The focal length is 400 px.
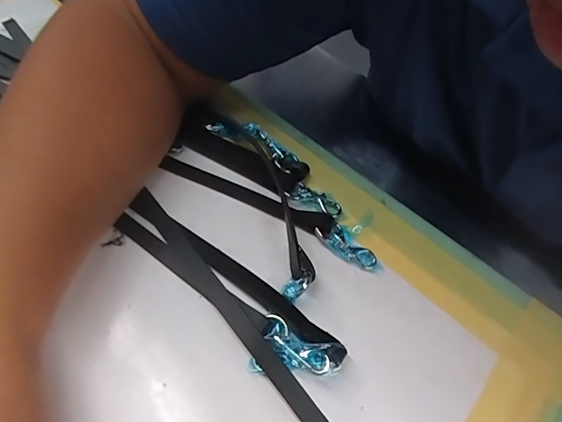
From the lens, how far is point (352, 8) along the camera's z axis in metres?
0.27

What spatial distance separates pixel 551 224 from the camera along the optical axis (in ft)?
0.90

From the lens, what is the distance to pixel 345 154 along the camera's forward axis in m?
0.35

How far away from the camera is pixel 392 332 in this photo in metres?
0.27

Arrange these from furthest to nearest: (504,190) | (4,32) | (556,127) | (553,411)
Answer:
(4,32) → (504,190) → (553,411) → (556,127)

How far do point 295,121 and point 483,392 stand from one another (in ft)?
0.97

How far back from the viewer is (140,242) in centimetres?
28.7

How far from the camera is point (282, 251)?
300 mm

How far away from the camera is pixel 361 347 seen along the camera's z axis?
10.30 inches

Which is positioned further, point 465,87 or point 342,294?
point 342,294

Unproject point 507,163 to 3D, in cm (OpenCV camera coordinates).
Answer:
(14.8, -3.1, 26.3)

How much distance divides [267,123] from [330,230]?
4.55 inches

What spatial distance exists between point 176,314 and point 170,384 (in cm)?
4.3

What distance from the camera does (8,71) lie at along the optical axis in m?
0.36

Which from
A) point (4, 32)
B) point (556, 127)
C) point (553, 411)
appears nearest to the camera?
point (556, 127)

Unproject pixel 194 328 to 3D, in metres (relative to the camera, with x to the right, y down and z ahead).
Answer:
(-0.057, 0.077, 0.263)

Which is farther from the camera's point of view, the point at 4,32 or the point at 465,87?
the point at 4,32

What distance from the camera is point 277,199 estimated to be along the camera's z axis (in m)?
0.31

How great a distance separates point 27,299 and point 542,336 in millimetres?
312

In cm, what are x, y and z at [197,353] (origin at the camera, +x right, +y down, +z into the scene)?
(-5.3, 9.0, 25.5)

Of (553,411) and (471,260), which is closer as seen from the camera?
(553,411)

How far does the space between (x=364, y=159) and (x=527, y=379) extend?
0.651ft

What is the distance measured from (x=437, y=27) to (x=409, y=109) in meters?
0.07
